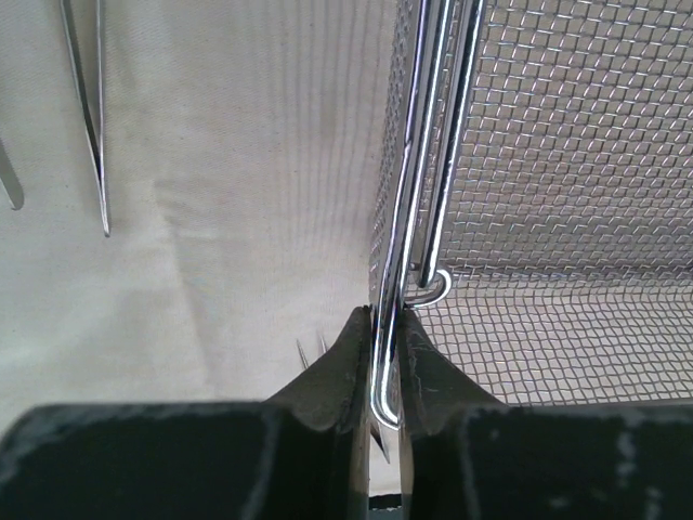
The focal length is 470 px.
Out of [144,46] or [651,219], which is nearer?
[144,46]

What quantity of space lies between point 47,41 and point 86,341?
5.41 inches

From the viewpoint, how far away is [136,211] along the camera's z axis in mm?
183

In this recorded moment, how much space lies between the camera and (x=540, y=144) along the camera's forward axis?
0.570ft

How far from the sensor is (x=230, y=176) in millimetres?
175

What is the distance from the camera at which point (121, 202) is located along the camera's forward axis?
18.0 cm

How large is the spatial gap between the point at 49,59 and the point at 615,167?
0.203 metres

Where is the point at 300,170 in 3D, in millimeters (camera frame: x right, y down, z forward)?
(-17, -33, 175)

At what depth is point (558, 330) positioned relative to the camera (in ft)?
0.864

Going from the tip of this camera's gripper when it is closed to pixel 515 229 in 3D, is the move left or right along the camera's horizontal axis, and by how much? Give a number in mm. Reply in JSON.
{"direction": "right", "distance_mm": 63}

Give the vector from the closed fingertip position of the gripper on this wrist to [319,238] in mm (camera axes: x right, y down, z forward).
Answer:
(-24, -27, 48)

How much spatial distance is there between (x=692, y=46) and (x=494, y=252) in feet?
0.351

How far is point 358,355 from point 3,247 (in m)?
0.163

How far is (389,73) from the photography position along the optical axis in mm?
152

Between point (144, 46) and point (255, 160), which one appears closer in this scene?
point (144, 46)

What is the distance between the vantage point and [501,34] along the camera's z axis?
145mm

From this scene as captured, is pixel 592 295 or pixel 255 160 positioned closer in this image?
pixel 255 160

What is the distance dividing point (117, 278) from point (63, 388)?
0.289ft

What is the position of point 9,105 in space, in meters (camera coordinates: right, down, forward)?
(-0.105, -0.048, 0.155)

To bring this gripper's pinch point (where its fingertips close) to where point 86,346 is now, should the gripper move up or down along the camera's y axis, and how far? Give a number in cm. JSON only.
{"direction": "down", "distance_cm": 2.2}

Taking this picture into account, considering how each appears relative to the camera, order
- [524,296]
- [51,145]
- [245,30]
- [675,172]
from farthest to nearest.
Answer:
[524,296] > [675,172] > [51,145] > [245,30]

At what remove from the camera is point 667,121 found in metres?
0.168

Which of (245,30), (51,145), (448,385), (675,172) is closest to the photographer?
(448,385)

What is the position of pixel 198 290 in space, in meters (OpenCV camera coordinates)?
(-0.064, 0.014, 0.212)

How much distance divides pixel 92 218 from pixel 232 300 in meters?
0.064

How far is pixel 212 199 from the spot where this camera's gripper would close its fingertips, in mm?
82

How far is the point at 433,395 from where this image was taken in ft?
0.256
